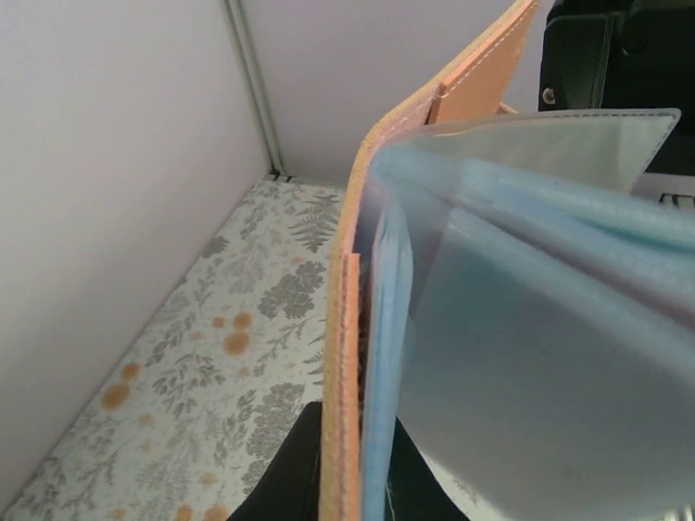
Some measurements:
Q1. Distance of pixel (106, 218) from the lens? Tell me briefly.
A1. Pixel (106, 218) sits 24.8 inches from the camera.

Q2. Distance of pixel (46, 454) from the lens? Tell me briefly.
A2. Pixel (46, 454) sits 23.7 inches from the camera.

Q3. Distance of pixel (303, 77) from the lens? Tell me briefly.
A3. Pixel (303, 77) sits 33.5 inches from the camera.

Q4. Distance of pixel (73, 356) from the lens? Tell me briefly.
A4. Pixel (73, 356) sits 24.3 inches from the camera.

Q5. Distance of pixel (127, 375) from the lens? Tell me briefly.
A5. Pixel (127, 375) sits 26.6 inches from the camera.

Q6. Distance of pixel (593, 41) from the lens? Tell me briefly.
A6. Pixel (593, 41) sits 6.5 inches from the camera.

